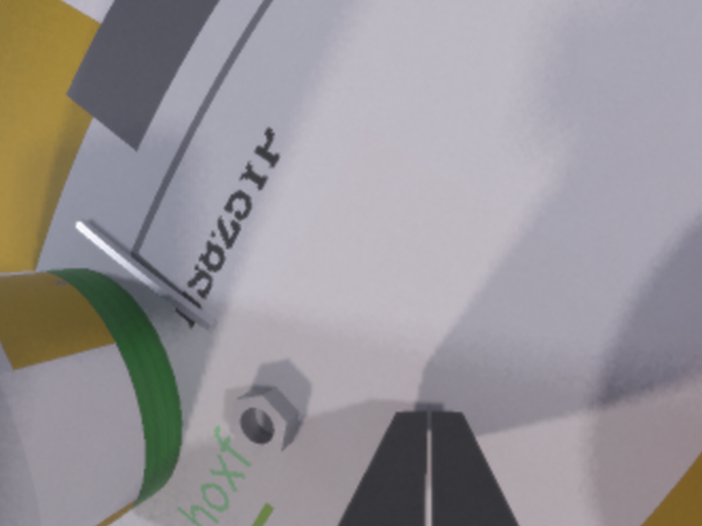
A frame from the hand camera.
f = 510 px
**Question:** If I'm looking through this camera, how far away is the nut @ (x=254, y=429)?
Options: 10.9 centimetres | 5.2 centimetres
**Answer:** 10.9 centimetres

**Question:** I'm trying to tell which is farther from the camera, the point at (x=631, y=406) or the point at (x=100, y=167).
Options: the point at (x=100, y=167) | the point at (x=631, y=406)
**Answer:** the point at (x=100, y=167)

**Question:** Camera-wise, the point at (x=252, y=53) or the point at (x=34, y=165), which is closer?
Options: the point at (x=34, y=165) | the point at (x=252, y=53)
**Answer:** the point at (x=252, y=53)

**Question:** Find the depth of the point at (x=244, y=425).
Options: 18.3 centimetres | 10.6 centimetres | 31.4 centimetres
**Answer:** 10.6 centimetres

**Question:** Need depth of the point at (x=637, y=436) from the camera.
Options: 8.5 centimetres | 4.4 centimetres
**Answer:** 8.5 centimetres

**Question:** Estimate how far from the lens the point at (x=607, y=60) is.
Options: 5.8 centimetres | 8.3 centimetres | 4.0 centimetres
**Answer:** 8.3 centimetres

**Question:** Measure how far the nut @ (x=254, y=429) and the point at (x=607, y=60) are from each other.
Options: 7.1 centimetres | 10.6 centimetres
**Answer:** 10.6 centimetres

